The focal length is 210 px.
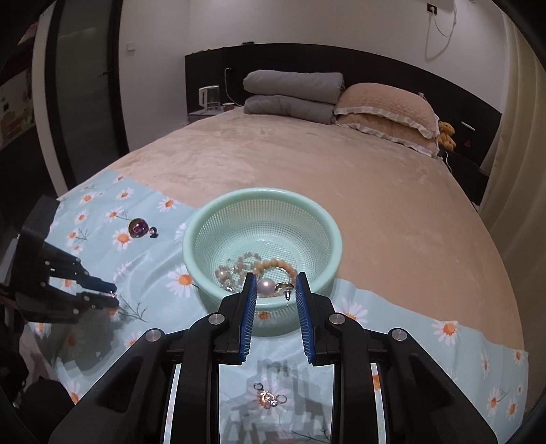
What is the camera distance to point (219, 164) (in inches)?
23.12

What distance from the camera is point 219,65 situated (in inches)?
59.79

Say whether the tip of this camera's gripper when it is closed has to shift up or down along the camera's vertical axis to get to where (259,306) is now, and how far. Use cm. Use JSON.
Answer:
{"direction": "down", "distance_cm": 4.2}

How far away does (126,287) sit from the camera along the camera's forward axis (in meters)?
0.261

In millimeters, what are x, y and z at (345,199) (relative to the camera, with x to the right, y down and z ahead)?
(173, -65, 475)

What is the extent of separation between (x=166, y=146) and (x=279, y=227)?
690 millimetres

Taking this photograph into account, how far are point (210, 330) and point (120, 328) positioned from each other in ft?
0.859

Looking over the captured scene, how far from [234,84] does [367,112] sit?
1.250 metres

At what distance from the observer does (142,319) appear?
232 millimetres

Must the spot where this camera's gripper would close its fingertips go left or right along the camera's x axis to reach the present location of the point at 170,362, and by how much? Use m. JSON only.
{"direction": "left", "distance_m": 0.038}

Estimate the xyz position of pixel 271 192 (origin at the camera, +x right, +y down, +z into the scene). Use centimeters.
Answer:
(-0.1, -5.7, 34.2)

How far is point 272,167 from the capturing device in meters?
0.582

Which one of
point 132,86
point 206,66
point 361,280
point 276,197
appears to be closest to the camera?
point 361,280

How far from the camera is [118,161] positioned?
0.666m

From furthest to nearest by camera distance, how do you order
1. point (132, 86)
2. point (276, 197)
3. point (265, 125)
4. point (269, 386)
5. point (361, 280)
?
point (132, 86) > point (265, 125) > point (276, 197) > point (361, 280) > point (269, 386)

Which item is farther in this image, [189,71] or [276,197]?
[189,71]

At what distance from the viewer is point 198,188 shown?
477 millimetres

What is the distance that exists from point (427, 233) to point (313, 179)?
325 mm

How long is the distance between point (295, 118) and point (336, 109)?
271 millimetres

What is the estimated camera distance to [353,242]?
0.367 m

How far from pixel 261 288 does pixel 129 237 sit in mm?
359

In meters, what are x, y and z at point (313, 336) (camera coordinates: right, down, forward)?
(0.015, 0.040, 0.068)

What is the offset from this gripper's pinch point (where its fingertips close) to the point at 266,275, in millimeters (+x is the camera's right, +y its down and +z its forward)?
(-9, 35, 179)

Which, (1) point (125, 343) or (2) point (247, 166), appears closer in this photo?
(1) point (125, 343)

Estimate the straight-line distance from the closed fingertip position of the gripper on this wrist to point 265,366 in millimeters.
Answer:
152

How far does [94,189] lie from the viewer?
19.43 inches

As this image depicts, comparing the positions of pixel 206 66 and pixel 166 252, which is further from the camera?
pixel 206 66
